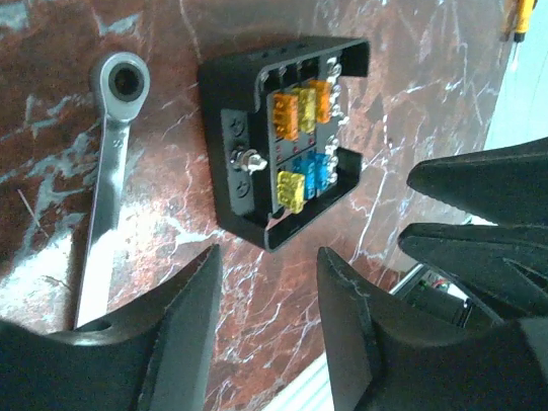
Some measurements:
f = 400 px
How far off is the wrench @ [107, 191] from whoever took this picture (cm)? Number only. 13.9
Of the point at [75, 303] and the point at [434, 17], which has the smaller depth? point at [75, 303]
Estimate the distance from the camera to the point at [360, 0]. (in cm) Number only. 23.7
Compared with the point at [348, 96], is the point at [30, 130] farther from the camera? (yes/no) no
